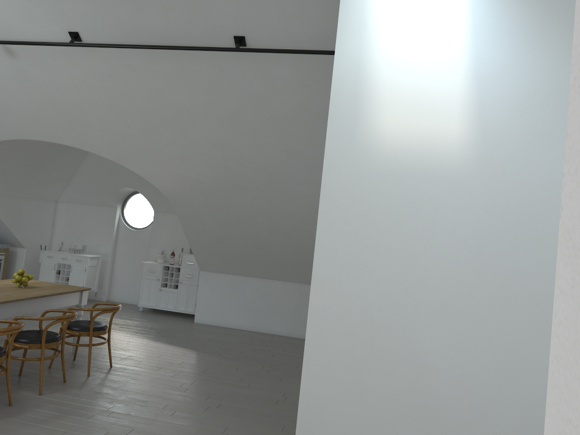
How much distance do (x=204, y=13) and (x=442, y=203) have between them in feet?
10.3

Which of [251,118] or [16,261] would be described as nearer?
[251,118]

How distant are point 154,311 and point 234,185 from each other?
3.91m

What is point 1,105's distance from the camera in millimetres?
6613

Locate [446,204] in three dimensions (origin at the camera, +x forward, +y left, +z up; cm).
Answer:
(323, -101, -1)

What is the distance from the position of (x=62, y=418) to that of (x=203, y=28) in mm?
3821

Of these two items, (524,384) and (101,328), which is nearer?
(524,384)

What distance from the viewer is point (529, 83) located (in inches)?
126

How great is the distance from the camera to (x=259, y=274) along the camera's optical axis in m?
8.55

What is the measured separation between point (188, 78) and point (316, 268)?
10.5ft

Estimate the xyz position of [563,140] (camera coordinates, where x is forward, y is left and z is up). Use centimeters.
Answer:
(313, -170, 39)

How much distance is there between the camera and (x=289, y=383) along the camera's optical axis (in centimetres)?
586

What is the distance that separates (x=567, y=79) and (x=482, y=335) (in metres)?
1.69

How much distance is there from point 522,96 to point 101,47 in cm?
422

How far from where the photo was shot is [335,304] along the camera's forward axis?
3.32 meters

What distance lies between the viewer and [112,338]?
23.2ft

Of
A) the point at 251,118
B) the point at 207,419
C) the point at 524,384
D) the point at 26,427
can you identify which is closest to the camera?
the point at 524,384

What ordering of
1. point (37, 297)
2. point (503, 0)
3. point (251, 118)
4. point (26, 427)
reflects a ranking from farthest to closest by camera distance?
point (251, 118), point (37, 297), point (26, 427), point (503, 0)

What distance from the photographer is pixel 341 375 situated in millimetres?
3276

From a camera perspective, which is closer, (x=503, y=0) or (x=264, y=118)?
(x=503, y=0)

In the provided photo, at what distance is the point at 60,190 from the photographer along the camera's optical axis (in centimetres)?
996

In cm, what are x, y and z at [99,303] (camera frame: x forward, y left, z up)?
(586, 222, -118)

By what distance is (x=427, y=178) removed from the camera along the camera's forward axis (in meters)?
3.27
